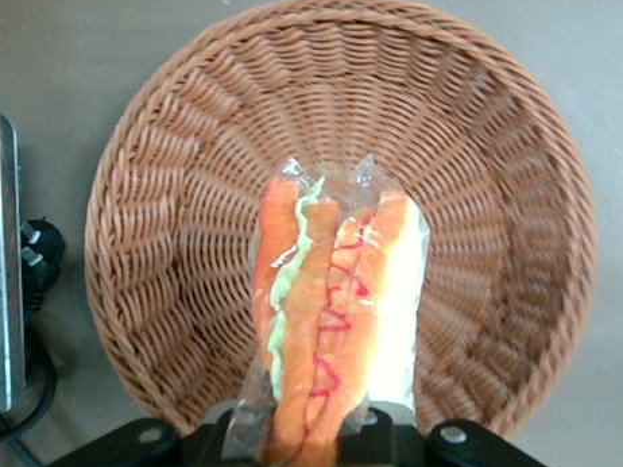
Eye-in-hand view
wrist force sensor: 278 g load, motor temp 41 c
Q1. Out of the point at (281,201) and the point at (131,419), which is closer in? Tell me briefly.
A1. Closer: the point at (281,201)

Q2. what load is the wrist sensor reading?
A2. 278 g

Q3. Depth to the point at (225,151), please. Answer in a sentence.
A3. I'd estimate 33.4 centimeters.

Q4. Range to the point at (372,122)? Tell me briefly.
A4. Roughly 32.6 centimeters from the viewpoint.

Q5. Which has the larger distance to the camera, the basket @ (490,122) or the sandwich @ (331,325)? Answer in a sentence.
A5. The basket is deeper.

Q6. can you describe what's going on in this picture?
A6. a gripper at the bottom of the view is at a plastic-wrapped item that looks like a hot dog in a bun, with a red squiggle and a green strip on it. behind it is a round brown woven container on a plain grey surface. part of a metallic object with some black cabling shows at the left edge.

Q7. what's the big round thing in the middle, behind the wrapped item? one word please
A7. basket

